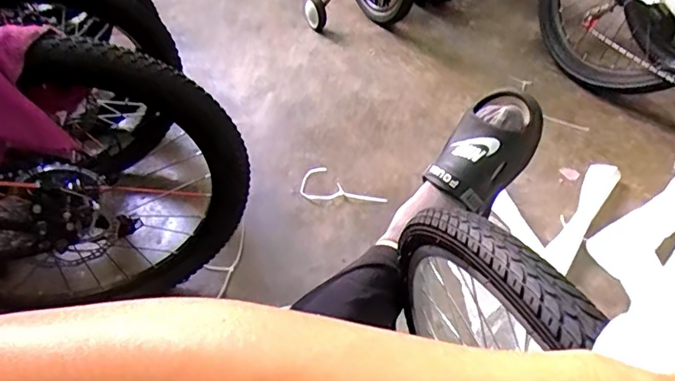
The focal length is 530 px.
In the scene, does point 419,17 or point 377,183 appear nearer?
point 377,183

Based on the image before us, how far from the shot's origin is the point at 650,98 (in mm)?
1398

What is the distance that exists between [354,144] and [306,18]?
2.097 ft

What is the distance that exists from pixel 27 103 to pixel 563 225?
3.212ft

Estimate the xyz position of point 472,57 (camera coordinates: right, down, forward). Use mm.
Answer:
(401, -394, 1584)

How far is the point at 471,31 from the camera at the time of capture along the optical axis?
175.2 centimetres

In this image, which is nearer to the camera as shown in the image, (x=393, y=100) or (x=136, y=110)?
(x=136, y=110)

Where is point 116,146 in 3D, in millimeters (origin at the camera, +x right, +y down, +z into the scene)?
(-494, -98, 1188)

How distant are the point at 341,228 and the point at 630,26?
97.7cm

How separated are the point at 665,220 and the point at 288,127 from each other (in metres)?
0.852

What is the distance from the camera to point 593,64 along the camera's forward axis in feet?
4.826

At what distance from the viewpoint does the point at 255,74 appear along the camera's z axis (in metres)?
1.499

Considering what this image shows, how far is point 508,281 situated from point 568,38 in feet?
4.707

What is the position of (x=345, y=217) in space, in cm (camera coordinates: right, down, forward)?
(1.7, 5.6, 112.7)

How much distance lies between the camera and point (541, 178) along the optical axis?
1.215 metres

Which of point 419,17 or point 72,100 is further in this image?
point 419,17

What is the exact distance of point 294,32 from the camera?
171.6 centimetres

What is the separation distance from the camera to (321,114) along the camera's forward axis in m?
1.378

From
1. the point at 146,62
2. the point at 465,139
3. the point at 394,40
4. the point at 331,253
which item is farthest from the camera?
the point at 394,40

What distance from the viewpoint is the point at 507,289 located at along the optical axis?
33.2 centimetres

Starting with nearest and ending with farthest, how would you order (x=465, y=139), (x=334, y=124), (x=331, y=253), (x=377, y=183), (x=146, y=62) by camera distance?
(x=146, y=62) → (x=465, y=139) → (x=331, y=253) → (x=377, y=183) → (x=334, y=124)

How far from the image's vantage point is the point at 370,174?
4.077 ft

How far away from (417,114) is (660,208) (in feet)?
2.016
